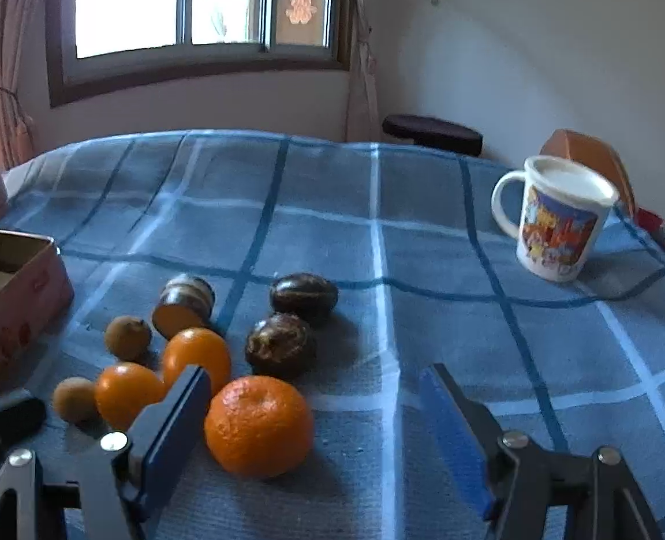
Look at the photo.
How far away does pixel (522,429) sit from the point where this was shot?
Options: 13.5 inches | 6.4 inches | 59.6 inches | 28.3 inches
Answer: 6.4 inches
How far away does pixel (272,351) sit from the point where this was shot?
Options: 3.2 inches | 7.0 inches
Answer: 7.0 inches
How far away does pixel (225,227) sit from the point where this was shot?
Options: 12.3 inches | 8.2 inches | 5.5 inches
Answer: 12.3 inches
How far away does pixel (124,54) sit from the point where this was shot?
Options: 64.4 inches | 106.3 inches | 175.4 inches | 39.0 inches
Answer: 39.0 inches
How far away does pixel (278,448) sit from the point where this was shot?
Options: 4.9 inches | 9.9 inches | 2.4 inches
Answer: 4.9 inches
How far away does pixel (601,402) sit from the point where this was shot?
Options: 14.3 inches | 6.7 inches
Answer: 6.7 inches
